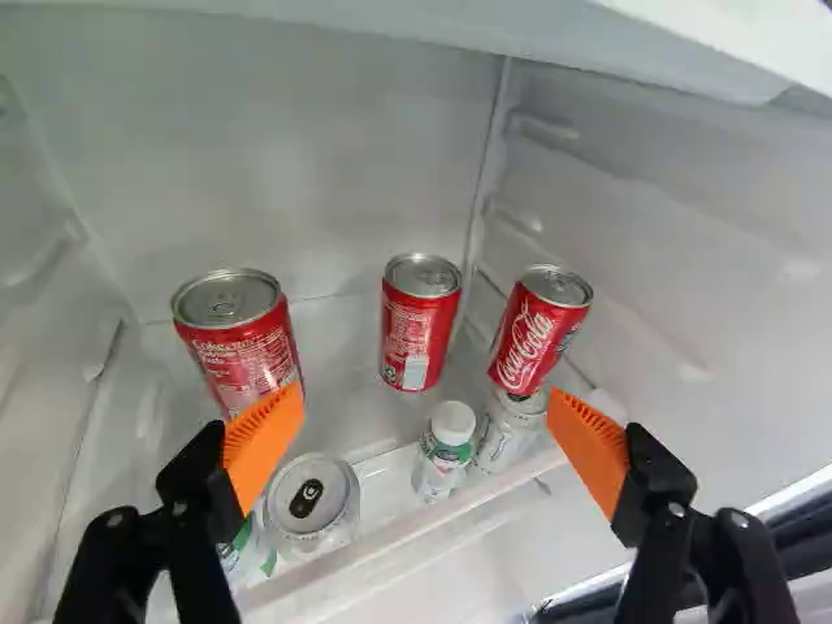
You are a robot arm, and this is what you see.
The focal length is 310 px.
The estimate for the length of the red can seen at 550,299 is 10.9 cm.
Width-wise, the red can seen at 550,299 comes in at 5.2 cm.
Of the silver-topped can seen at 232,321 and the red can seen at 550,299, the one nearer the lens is the silver-topped can.
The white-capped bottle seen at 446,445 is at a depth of 28.8 cm.
